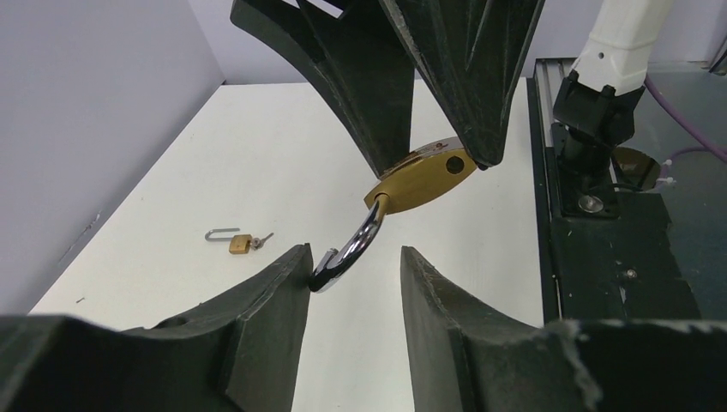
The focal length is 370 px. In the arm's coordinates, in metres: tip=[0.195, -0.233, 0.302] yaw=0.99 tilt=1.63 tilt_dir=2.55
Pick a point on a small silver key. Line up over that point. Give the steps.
Small silver key: pixel (258, 242)
Spot straight below the gripper: below the picture
Error right in the picture ≈ -0.211 m
Error up in the picture ≈ 0.243 m
Picture right, in the arm's axes = (cos(yaw), sin(yaw)) = (cos(0.99), sin(0.99)) = (0.549, 0.836)
Picture up, in the arm's axes = (-sin(yaw), cos(yaw)) = (-0.836, 0.549)
Move = error right · picture right + error up · picture up = -0.211 · (0.549, 0.836) + 0.243 · (-0.836, 0.549) = (-0.319, -0.043) m
Goal = tip + move = (0.195, -0.233) + (-0.319, -0.043) = (-0.124, -0.276) m
Length of the move = √((-0.319)² + (-0.043)²) = 0.322 m
Already lined up (within 0.02 m)? 0.322 ≥ 0.02, so no
